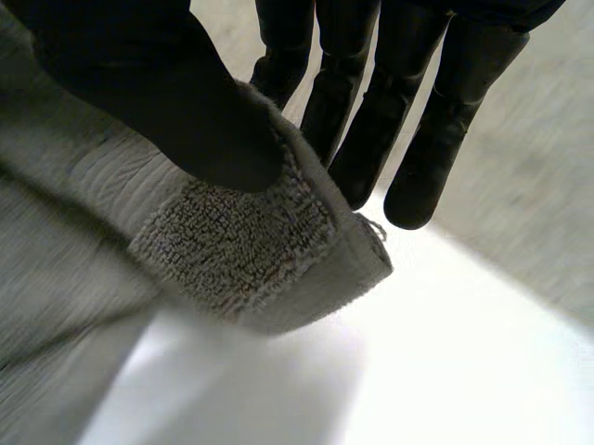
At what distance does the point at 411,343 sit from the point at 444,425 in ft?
0.278

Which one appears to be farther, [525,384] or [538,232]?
[538,232]

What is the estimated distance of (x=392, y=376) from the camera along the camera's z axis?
0.352 m

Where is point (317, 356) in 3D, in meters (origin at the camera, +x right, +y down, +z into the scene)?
(0.022, 0.128, 0.340)

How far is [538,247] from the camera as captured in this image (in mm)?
549

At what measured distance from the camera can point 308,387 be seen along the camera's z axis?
315mm

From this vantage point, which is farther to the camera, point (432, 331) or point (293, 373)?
point (432, 331)

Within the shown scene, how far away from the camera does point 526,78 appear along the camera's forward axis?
517 mm

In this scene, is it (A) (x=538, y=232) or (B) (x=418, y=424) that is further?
(A) (x=538, y=232)

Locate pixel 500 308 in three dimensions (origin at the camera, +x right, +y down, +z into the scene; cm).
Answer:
(28.7, 12.3, 50.4)

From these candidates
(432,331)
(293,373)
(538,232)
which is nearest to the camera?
(293,373)

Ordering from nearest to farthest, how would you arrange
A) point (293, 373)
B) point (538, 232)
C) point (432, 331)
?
point (293, 373)
point (432, 331)
point (538, 232)

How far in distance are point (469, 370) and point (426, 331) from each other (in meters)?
0.057

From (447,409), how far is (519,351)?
168 mm

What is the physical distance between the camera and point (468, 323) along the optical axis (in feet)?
1.490

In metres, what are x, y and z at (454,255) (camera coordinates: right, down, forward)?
(0.249, 0.056, 0.566)

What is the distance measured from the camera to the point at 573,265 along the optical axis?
0.532 metres

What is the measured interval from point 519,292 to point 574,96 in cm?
28.8

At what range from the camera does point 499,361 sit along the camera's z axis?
421 millimetres

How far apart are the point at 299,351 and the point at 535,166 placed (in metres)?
0.447

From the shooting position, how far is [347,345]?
36.2cm

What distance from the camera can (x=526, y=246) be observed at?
1.823ft

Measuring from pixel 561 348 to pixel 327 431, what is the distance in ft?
1.254
